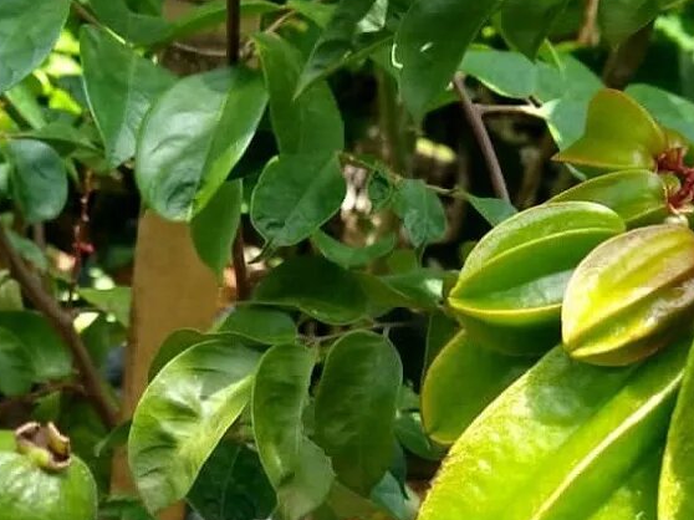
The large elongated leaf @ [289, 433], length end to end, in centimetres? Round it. 5 cm, roughly.
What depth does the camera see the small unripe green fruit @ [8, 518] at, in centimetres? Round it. Roughly 40 cm from the viewpoint.
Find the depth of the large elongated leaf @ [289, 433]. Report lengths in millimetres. Around 543 mm.
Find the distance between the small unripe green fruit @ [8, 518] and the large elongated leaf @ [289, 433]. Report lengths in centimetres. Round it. About 15 cm apart.
